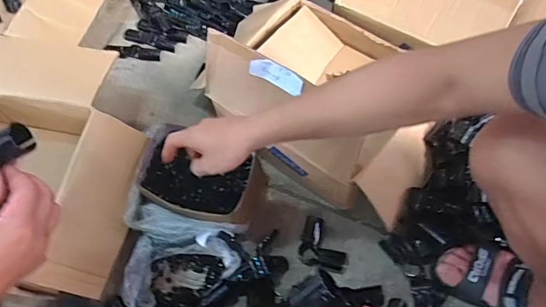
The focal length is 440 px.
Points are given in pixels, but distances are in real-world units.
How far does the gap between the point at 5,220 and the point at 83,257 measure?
0.38 m

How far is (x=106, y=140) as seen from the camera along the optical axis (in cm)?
78.0

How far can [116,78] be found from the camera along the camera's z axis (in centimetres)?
97.8

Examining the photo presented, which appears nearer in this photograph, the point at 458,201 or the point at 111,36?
the point at 458,201

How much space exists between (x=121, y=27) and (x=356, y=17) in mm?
545

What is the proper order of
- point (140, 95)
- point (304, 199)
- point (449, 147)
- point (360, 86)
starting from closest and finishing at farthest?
point (360, 86), point (449, 147), point (304, 199), point (140, 95)

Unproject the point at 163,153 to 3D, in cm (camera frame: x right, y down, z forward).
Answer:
(-15.4, 0.0, 62.3)

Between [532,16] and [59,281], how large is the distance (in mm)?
928

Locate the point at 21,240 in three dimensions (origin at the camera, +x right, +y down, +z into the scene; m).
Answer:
(-0.220, 0.076, 0.386)

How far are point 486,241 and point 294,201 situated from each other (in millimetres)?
336

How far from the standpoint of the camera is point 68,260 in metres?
0.72

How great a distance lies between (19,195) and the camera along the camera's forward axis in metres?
0.41

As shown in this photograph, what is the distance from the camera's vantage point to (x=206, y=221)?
755 millimetres

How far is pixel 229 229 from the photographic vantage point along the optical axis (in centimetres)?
75.6

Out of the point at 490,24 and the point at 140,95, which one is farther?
the point at 140,95

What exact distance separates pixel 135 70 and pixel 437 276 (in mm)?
742

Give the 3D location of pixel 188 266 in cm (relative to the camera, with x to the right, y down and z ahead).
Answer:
(-15.1, 20.3, 79.0)

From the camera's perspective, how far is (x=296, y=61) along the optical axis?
846mm

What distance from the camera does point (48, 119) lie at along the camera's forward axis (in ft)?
2.90

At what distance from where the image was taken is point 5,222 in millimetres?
385

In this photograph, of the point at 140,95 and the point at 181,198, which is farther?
the point at 140,95

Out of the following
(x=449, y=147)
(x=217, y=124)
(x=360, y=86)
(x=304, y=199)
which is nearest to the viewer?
(x=360, y=86)

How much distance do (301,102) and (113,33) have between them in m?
0.69
